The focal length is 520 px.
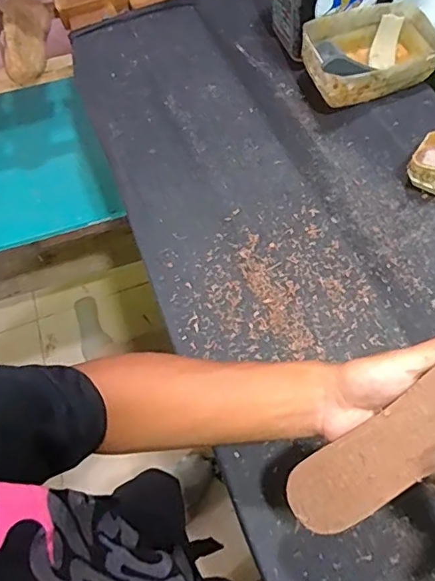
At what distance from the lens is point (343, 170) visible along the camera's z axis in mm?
687

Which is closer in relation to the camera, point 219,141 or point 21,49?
point 219,141

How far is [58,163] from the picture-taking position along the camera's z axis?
1062 millimetres

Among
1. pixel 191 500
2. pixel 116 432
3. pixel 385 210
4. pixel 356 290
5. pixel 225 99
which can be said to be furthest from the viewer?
pixel 191 500

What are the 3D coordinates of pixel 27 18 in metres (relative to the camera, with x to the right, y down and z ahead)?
(-0.318, -0.457, 0.834)

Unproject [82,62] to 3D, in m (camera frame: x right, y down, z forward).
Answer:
(-0.212, -0.361, 0.788)

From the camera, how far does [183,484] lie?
135.2 centimetres

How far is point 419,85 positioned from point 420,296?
32.5 cm

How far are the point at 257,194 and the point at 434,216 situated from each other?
0.732 feet

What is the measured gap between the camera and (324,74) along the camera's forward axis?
645 millimetres

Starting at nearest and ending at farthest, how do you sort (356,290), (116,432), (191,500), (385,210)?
(116,432)
(356,290)
(385,210)
(191,500)

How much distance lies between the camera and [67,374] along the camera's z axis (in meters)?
0.434

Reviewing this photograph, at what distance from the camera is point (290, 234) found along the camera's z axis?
61.4cm

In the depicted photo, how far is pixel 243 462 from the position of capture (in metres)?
0.513

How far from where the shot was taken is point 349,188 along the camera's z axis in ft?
2.196

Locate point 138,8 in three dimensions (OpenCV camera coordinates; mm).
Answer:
(-134, -477, 828)

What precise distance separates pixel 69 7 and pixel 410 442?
0.846 metres

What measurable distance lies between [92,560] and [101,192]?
742 millimetres

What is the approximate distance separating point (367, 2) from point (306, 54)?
0.128 m

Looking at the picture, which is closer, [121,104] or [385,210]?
[385,210]

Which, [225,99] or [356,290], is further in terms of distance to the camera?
[225,99]

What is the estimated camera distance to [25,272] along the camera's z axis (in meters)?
1.406

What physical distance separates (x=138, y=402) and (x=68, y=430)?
5.8 cm
